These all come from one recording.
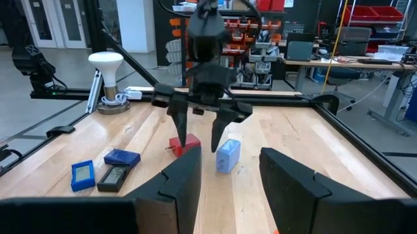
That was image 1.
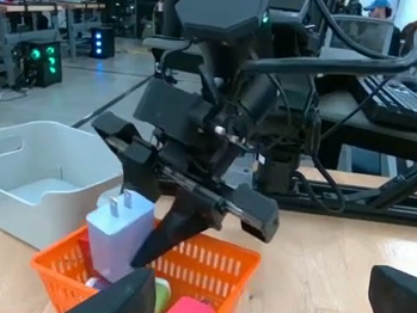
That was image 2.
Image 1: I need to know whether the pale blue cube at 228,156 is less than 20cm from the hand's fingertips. no
